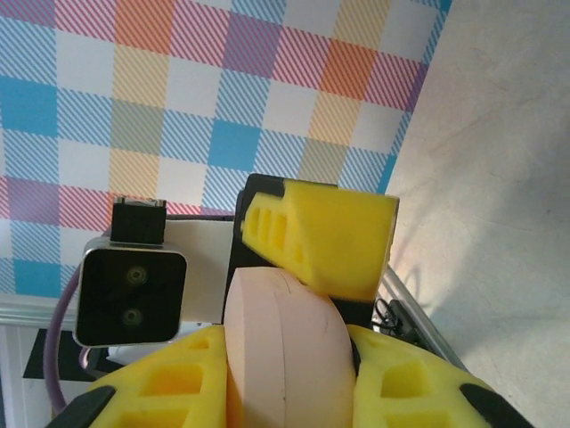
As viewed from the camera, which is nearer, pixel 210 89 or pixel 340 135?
pixel 210 89

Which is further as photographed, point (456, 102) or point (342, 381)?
point (456, 102)

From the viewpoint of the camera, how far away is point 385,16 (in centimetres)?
59.7

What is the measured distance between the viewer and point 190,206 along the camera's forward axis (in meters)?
0.691

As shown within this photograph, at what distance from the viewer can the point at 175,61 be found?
0.585 metres

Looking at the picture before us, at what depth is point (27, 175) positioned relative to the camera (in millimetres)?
631

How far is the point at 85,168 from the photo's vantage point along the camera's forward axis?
63.8 centimetres

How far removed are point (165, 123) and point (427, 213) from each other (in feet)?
1.531

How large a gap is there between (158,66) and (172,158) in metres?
0.158

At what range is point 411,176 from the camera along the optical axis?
58.3 centimetres

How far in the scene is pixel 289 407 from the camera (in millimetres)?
62

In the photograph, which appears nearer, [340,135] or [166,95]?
[166,95]

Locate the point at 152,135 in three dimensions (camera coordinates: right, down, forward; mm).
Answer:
(-230, -144, 628)

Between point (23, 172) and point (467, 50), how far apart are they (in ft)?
2.493

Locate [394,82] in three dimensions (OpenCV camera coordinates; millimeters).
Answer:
(211, -245, 643)

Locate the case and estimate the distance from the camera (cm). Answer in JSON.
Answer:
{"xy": [285, 356], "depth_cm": 6.6}

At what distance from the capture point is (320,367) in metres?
0.068

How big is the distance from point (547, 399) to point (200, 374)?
37.8 cm
